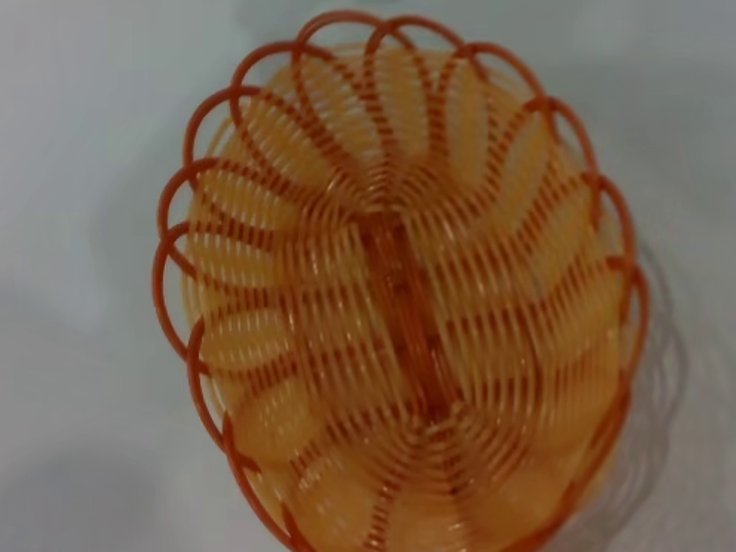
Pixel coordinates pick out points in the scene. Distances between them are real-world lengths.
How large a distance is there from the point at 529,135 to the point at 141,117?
17.1cm

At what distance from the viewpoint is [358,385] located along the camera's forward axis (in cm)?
28.2

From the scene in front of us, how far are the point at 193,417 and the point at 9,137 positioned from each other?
156 mm

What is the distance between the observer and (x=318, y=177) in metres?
0.318

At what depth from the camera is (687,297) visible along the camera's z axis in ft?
0.969

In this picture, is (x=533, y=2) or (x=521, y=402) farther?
(x=533, y=2)

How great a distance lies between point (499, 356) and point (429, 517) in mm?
55

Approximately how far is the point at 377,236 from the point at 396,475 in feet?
0.268

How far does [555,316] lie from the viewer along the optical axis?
0.274 meters

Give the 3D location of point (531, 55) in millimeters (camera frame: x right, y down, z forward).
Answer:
(64, -86, 352)

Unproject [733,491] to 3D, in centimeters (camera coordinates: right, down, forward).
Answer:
(10.9, 6.5, 26.6)

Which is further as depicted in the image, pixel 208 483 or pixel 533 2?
pixel 533 2

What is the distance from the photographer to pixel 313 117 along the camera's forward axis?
1.038 feet

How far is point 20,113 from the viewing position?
0.388 m

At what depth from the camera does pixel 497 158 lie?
0.296 m

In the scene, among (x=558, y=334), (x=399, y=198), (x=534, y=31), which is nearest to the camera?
(x=558, y=334)

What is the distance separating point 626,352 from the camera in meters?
0.249

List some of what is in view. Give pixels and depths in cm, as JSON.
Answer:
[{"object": "basket", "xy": [402, 299], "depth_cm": 29.4}]
